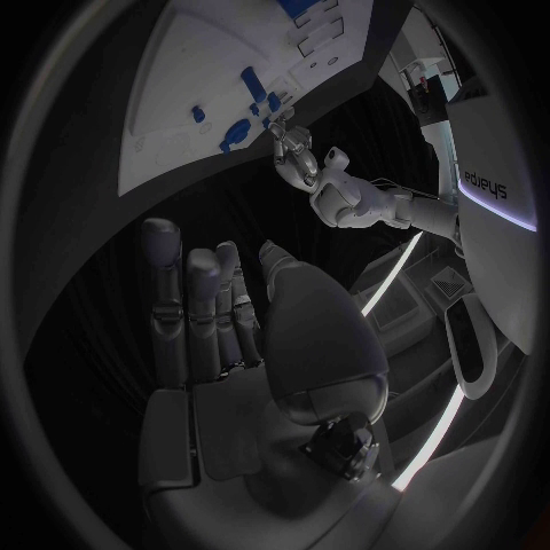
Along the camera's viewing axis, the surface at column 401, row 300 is 197.2 centimetres out.
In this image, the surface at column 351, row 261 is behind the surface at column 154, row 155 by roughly 112.2 centimetres.
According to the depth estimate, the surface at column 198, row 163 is 31.0 centimetres from the camera.
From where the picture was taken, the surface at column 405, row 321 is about 178.3 centimetres away.
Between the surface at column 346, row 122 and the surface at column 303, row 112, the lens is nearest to the surface at column 303, row 112.
